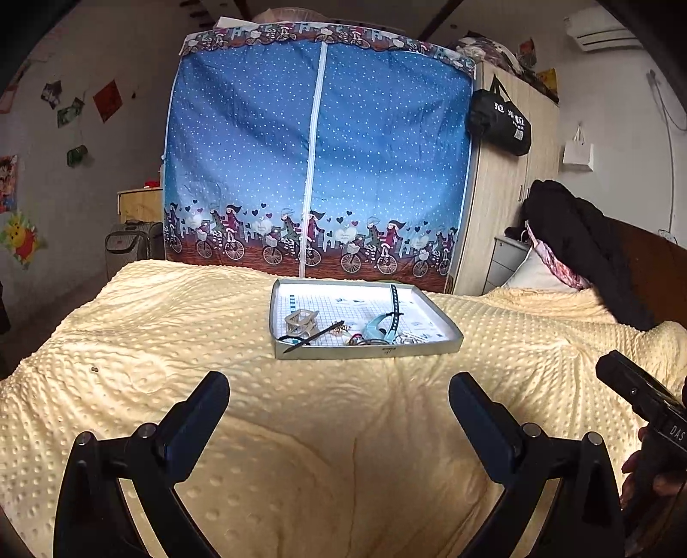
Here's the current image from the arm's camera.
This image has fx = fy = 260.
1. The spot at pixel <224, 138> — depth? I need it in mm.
975
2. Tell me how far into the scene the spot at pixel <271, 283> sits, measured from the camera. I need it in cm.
64
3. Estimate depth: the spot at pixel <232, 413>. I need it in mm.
256
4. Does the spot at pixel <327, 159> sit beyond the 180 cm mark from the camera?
nope
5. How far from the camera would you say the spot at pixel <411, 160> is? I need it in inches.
42
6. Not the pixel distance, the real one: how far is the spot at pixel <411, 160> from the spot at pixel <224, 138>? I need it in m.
0.87
